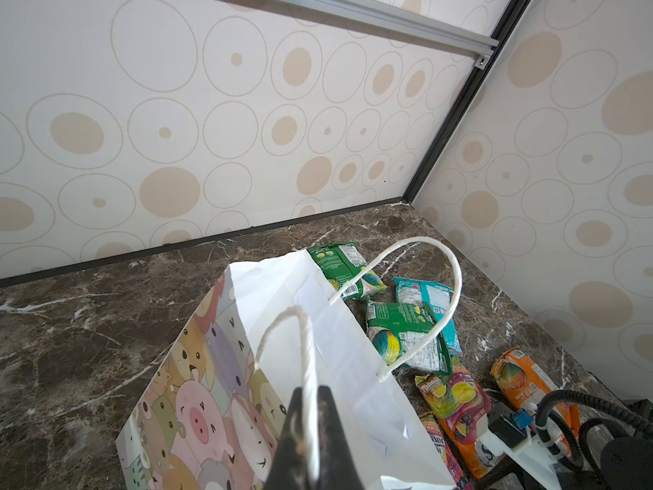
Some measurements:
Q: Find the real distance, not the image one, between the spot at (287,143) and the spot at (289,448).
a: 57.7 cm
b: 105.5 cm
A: a
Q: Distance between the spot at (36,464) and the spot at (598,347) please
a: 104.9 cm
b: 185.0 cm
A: a
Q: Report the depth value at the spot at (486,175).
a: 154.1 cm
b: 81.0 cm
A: b
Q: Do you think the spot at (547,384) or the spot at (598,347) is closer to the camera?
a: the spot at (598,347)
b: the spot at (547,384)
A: b
